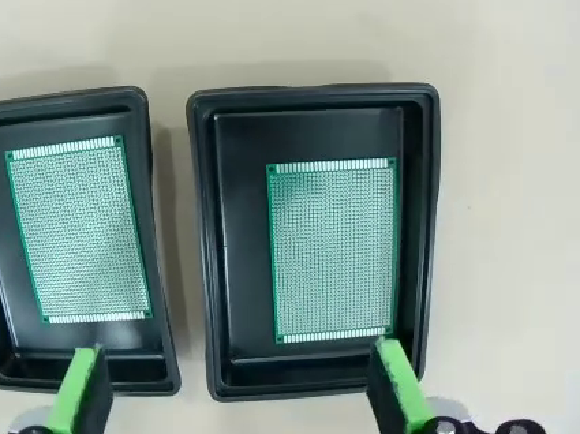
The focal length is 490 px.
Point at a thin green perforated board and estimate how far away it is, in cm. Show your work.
Pixel: (335, 224)
Edge pixels: (272, 253), (397, 247)
Size in pixels = √((397 - 272)² + (253 - 247)²) = 125 px
Physical size ≈ 8.1 cm
Distance from the camera = focal length × physical size / size in pixels = 490 × 8.1 / 125 = 31.8 cm
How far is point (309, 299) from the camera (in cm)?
31.2
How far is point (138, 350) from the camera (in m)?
0.32
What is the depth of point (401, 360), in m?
0.12
